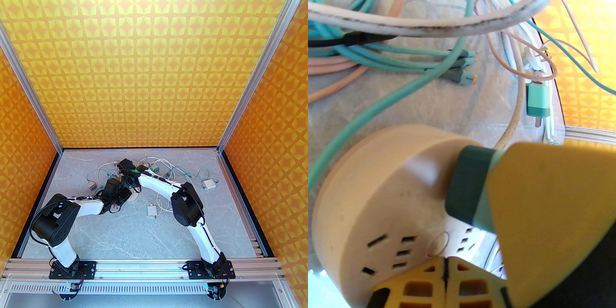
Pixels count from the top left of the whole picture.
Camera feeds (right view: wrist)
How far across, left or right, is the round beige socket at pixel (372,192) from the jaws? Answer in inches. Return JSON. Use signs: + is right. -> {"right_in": -0.5}
